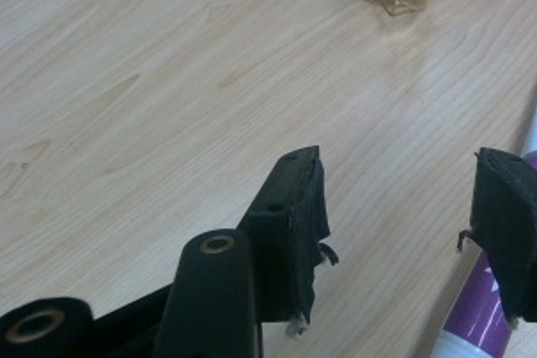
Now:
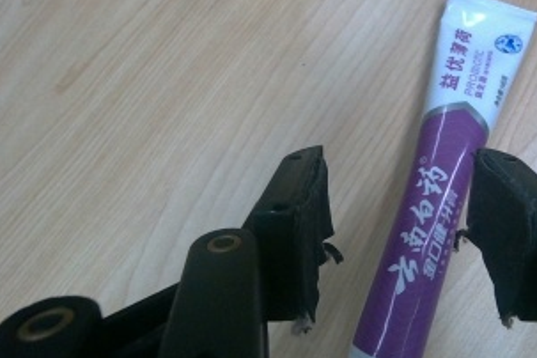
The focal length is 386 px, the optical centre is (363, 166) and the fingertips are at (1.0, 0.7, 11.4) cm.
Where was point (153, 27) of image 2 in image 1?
[304, 53]
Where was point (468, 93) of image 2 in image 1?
out of view
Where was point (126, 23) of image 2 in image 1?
[283, 47]
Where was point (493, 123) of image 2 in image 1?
out of view
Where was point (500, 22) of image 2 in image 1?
out of view
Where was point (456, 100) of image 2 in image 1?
out of view
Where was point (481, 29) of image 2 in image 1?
out of view
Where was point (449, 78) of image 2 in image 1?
out of view
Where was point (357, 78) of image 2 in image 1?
[465, 120]
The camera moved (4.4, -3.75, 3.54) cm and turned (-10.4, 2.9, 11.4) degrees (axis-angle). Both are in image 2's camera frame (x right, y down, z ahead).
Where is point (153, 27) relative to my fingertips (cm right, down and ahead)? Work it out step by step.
In image 1: (304, 53)
Lens distortion: small
With the camera's turn undone = (304, 53) rotated by (10.4, -2.9, -11.4) degrees = (249, -12)
Disparity in x = 249 - 153 = 96 px
Pixels from centre = 249 - 363 = -114 px
Depth = (focal length · move right - pixels from centre · move ahead) / disparity = (386 · 4.4 - (-114) · 3.54) / 96 = (1698.4 - (-403.56)) / 96 = 2101.96 / 96 = 21.9 cm
Right of the camera = (x - centre x) · depth / focal length = (153 - 363) · 21.9 / 386 = -11.9 cm
Down from the camera = (y - centre y) · depth / focal length = (27 - 166) · 21.9 / 386 = -7.9 cm
Offset = (right, down, depth) - fingertips = (-11.9, -7.9, 21.9) - (1.0, 0.7, 11.4) = (-12.9, -8.6, 10.5) cm
Is that point where the fingertips would close? no
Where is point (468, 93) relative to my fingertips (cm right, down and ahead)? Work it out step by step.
In image 1: out of view, so can't triangulate
Depth ≈ 17.2 cm
Right of the camera = (x - centre x) · depth / focal length = (468 - 363) · 17.2 / 386 = 4.7 cm
Down from the camera = (y - centre y) · depth / focal length = (93 - 166) · 17.2 / 386 = -3.3 cm
Offset = (right, down, depth) - fingertips = (4.7, -3.3, 17.2) - (1.0, 0.7, 11.4) = (3.7, -4.0, 5.8) cm
Is that point where the fingertips would close? no
